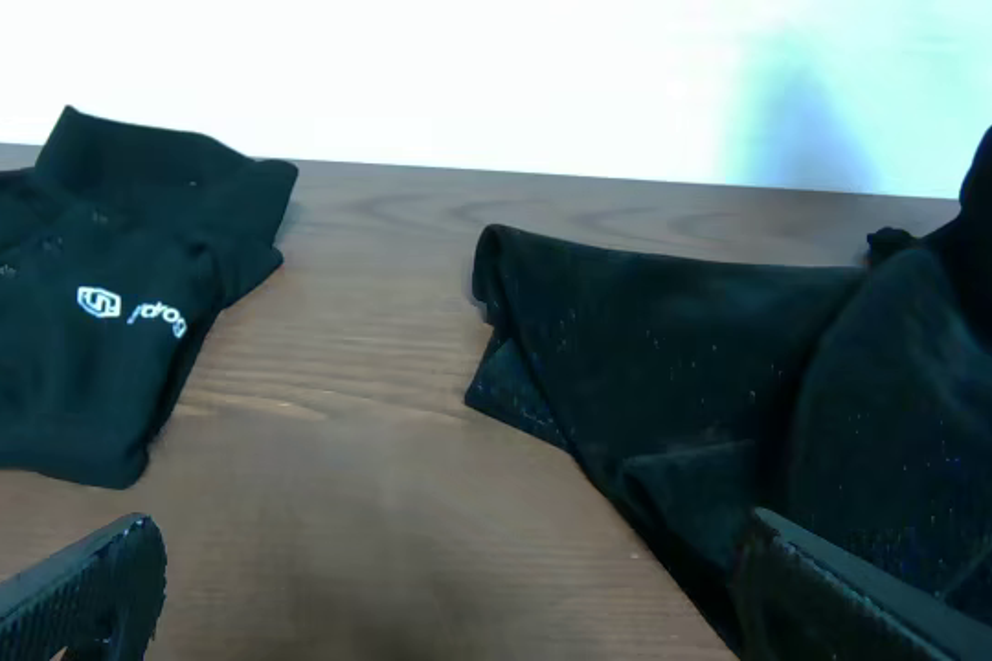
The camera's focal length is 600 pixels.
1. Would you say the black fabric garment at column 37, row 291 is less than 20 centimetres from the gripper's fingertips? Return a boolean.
False
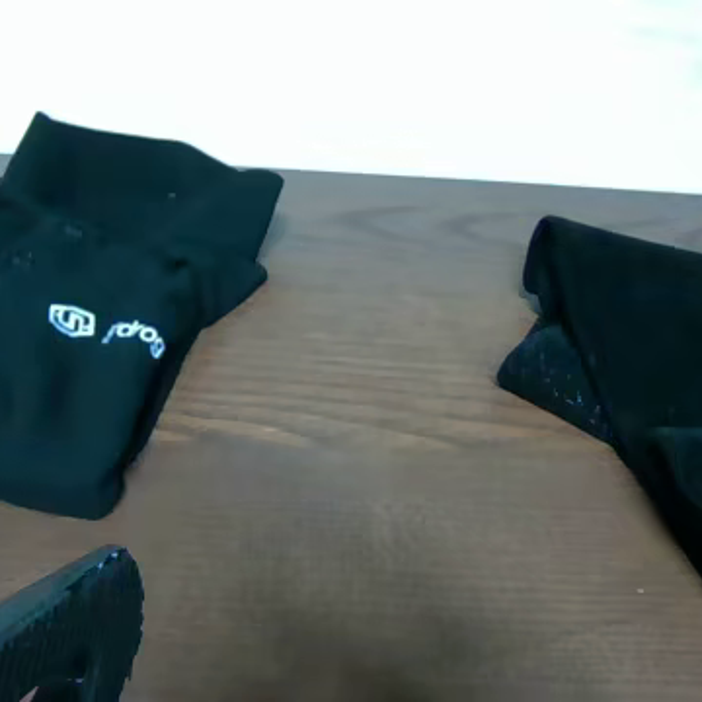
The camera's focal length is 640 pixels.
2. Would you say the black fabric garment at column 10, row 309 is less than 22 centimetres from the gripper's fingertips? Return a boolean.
False
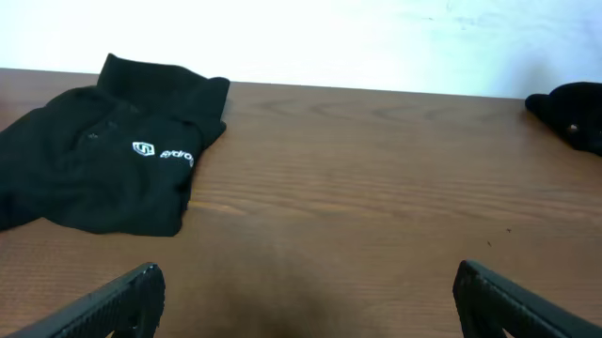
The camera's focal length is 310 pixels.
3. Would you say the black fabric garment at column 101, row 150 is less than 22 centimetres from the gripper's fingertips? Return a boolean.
False
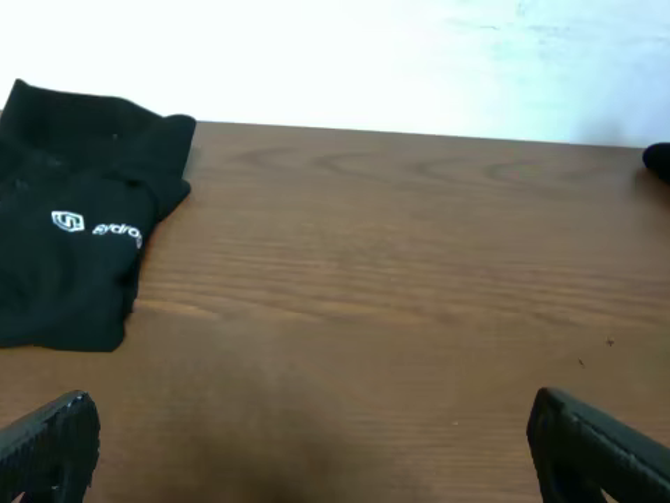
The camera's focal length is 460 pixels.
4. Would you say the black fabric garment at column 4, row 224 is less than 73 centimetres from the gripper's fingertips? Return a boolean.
True
